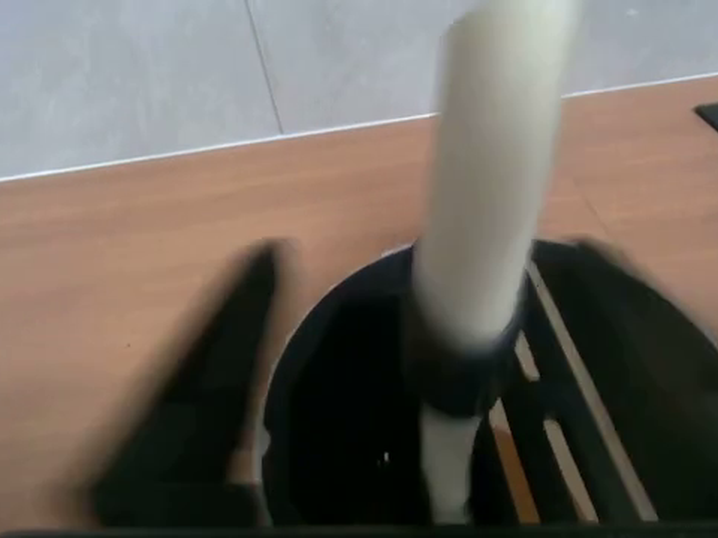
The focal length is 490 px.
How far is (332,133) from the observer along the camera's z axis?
0.639 metres

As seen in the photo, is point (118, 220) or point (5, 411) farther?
point (118, 220)

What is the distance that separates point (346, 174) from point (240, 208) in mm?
127

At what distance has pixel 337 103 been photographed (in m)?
0.637

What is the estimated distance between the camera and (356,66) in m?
0.602

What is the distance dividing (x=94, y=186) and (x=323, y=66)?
31.0 centimetres

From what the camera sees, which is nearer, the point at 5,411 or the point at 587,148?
the point at 5,411

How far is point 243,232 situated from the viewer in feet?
1.676

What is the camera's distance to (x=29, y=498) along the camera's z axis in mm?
333

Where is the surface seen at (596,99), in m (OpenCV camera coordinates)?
(0.311, -0.223, 0.614)

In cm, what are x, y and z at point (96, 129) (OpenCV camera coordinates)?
(-32.8, -17.6, 62.8)

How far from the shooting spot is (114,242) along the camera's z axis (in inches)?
20.32

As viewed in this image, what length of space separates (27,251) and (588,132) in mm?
642

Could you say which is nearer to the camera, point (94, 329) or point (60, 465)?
point (60, 465)

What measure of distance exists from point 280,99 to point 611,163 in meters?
0.413

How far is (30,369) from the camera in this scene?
40.9 centimetres

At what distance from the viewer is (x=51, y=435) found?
36.5 cm
